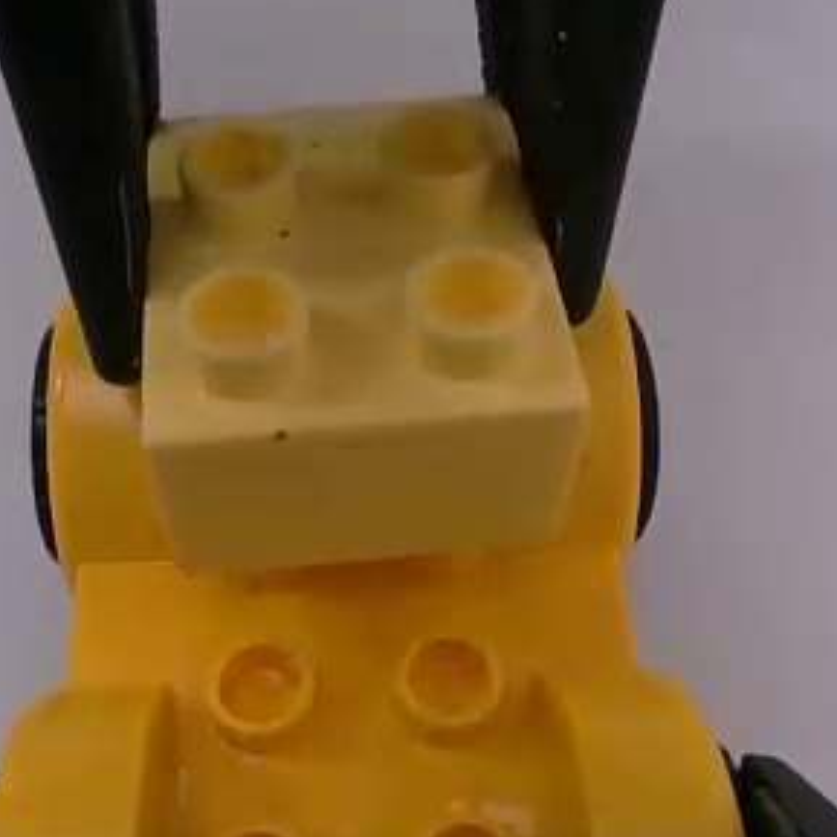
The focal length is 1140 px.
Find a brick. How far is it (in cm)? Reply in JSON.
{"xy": [366, 467], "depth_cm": 8.4}
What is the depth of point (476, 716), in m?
0.09
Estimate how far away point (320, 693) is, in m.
0.09
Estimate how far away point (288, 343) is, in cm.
8.0
